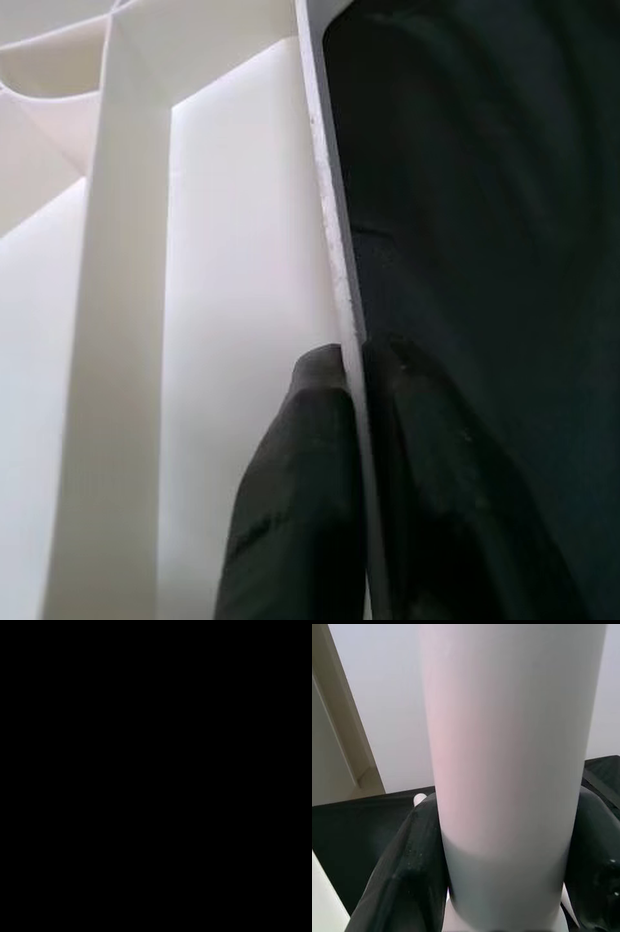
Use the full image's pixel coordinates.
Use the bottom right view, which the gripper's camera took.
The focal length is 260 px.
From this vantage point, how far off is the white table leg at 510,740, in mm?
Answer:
Somewhere near 51 mm.
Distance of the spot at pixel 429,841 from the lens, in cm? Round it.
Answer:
Around 6 cm.
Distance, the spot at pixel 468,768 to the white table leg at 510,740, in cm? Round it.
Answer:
Roughly 1 cm.
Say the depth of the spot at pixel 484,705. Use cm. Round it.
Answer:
About 5 cm from the camera.
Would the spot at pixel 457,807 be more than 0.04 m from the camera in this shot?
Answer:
Yes
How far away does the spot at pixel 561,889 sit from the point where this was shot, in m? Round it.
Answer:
The depth is 0.07 m.
